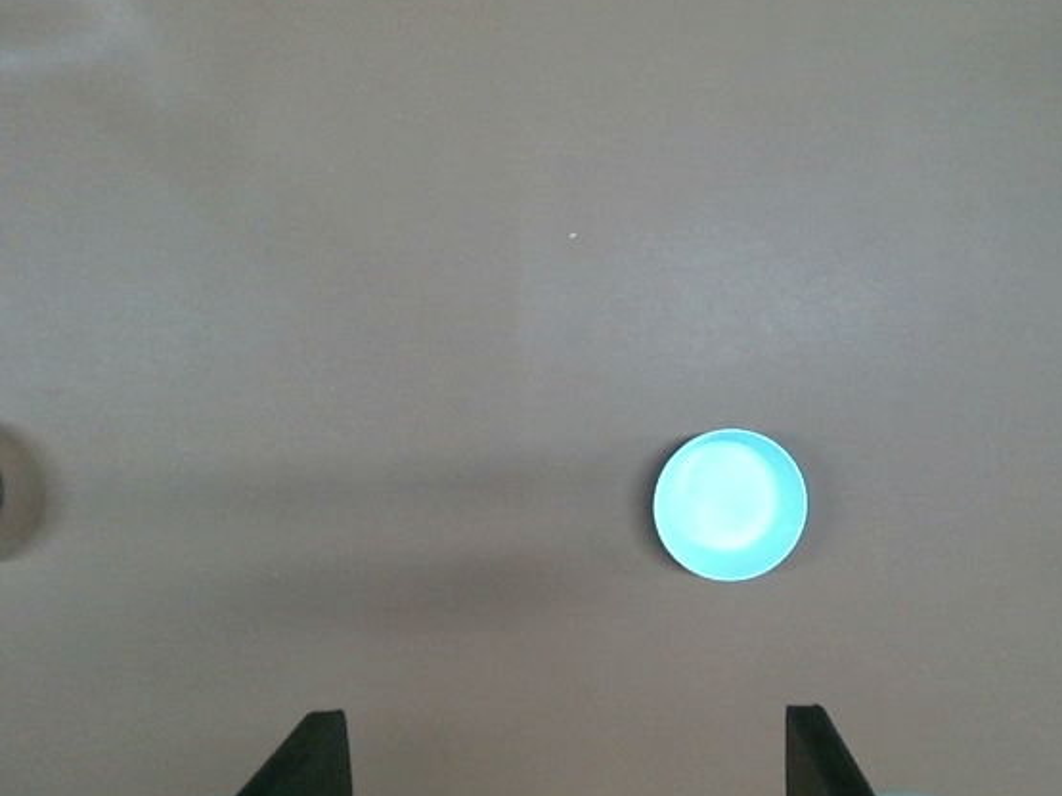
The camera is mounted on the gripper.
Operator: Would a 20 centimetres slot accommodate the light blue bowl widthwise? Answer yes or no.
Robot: yes
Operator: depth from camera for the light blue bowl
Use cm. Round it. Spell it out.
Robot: sixty-one centimetres
